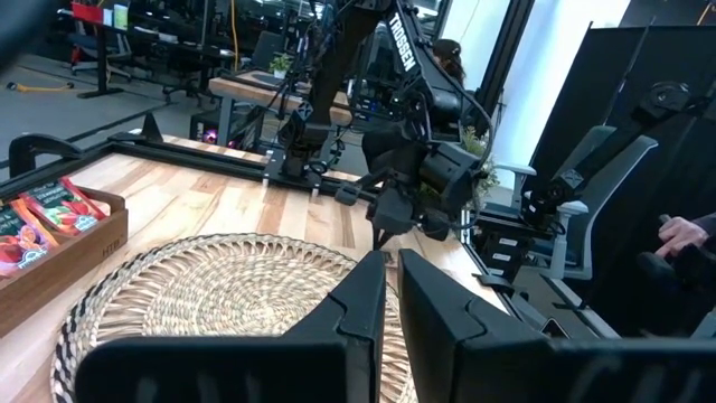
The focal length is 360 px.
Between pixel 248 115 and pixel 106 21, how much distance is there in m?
2.220

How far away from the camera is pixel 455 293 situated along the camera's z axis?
0.076m

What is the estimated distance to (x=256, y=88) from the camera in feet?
6.455

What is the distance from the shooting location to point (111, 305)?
14.64 inches

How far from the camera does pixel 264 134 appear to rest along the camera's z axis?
3087mm

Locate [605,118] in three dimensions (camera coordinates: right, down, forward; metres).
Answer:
(1.661, -0.591, 2.426)

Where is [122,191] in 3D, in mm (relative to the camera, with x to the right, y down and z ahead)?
(-398, -23, 603)

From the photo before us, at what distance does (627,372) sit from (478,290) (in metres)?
0.596

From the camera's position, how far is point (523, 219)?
89.2 cm

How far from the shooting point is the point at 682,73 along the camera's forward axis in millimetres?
2005

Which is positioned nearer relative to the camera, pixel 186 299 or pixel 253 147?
pixel 186 299

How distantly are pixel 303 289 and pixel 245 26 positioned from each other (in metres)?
4.017

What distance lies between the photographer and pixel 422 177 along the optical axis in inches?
20.26

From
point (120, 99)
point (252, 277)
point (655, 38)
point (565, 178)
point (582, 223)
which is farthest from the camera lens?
point (120, 99)

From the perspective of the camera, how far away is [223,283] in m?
0.447

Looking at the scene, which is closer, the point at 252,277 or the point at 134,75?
the point at 252,277

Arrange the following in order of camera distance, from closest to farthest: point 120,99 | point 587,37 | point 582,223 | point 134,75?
point 582,223 < point 587,37 < point 120,99 < point 134,75

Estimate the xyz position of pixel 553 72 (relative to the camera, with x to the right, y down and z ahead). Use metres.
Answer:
(1.787, -1.233, 3.326)

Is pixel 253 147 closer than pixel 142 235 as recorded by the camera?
No

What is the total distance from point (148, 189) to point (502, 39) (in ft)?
2.371

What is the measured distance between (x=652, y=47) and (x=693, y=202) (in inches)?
40.33

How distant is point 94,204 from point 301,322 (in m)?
0.501

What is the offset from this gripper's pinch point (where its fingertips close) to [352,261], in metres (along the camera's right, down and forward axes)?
(-0.021, 0.069, 0.464)

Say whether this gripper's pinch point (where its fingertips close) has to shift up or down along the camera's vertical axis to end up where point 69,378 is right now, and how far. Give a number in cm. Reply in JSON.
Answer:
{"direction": "down", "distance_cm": 12.1}

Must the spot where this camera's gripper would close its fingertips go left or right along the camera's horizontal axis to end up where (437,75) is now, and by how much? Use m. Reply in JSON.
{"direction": "right", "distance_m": 0.103}

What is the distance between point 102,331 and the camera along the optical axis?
0.337 metres

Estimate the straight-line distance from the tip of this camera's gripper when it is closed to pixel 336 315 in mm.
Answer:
45
